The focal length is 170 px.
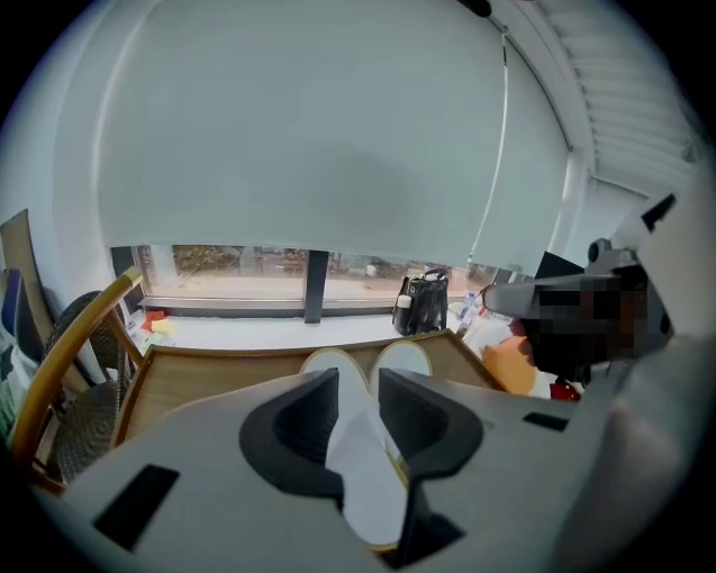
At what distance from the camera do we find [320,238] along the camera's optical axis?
56.4cm

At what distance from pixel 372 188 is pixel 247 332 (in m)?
0.752

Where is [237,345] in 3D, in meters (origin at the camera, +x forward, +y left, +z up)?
(0.567, 0.473, -0.233)

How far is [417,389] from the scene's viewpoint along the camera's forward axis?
82mm

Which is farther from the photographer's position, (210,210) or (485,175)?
(485,175)

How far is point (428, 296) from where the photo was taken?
76.8 cm

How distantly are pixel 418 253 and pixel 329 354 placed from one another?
0.624 meters

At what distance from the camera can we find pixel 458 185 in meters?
0.642

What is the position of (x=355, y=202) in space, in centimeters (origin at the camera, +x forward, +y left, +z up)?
(54.7, 0.8, 28.8)

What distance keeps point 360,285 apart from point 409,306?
13.96 inches

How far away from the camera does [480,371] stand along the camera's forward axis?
0.307m

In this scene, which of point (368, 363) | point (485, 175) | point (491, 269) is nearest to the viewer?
point (368, 363)

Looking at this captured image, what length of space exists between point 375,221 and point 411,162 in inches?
10.67

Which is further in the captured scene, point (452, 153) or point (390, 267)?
point (390, 267)

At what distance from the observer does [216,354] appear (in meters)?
0.219

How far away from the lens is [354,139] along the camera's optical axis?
1.462ft

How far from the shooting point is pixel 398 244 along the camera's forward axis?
678mm

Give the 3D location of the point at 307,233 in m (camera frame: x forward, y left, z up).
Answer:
(0.541, 0.169, 0.179)

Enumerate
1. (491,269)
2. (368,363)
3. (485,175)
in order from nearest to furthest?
1. (368,363)
2. (485,175)
3. (491,269)

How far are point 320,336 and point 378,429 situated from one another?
1.913ft

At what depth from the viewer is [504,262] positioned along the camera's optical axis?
1.077 metres

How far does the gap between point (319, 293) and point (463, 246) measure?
784mm

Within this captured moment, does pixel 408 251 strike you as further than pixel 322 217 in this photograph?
Yes
